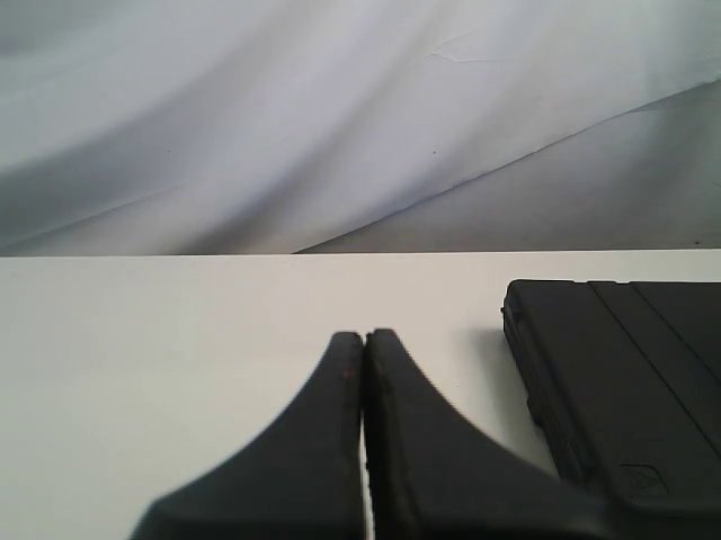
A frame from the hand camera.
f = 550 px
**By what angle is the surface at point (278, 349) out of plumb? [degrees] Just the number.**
90

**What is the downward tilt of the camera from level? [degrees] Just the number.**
26

